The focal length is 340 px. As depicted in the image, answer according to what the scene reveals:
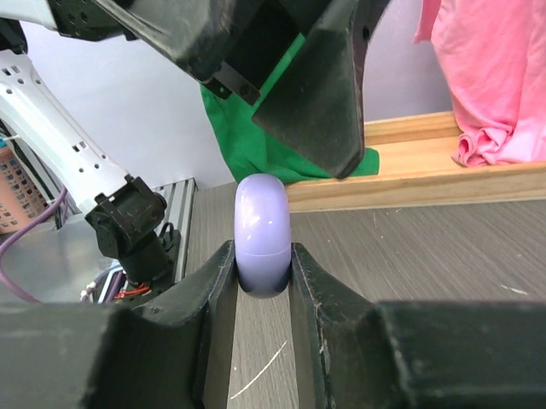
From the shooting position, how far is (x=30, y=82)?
37.1 cm

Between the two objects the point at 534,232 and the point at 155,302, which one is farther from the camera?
the point at 534,232

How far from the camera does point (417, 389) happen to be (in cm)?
2.9

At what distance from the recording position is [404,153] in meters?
0.630

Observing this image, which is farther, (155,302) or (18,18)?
(18,18)

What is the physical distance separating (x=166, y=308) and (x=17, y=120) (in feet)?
1.329

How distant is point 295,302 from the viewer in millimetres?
102

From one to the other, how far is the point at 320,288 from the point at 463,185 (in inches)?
18.03

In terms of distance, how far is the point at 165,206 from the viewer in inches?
18.00

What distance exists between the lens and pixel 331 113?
12.9 cm

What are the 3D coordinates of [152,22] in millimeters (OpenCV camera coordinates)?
(-35, -56, 99)

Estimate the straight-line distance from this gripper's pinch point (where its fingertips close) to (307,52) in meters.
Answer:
0.091

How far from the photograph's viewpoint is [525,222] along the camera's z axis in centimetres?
42.3

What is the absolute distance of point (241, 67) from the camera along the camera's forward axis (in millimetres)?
173

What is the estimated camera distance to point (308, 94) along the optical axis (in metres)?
0.142

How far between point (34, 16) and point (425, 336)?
346mm

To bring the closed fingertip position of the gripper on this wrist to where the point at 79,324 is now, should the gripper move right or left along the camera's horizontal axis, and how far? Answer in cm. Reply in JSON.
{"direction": "left", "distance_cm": 1.6}

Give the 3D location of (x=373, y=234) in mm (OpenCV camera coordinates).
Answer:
(148, 37, 472)

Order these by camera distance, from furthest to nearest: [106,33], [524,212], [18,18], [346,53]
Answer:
[524,212], [18,18], [106,33], [346,53]

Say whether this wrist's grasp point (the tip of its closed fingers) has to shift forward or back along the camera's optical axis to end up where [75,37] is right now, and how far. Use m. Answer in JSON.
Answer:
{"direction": "forward", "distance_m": 0.103}

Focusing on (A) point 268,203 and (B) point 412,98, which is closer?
(A) point 268,203

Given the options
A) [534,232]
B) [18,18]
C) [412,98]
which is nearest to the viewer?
[18,18]

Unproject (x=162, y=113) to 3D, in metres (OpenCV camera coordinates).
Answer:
(-0.220, -0.197, 0.695)

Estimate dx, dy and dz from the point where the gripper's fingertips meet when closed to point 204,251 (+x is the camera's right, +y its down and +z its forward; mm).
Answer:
(-99, 51, 381)

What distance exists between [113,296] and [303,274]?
1.527 ft

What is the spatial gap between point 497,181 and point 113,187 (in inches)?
19.74

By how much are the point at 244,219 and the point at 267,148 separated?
0.414m
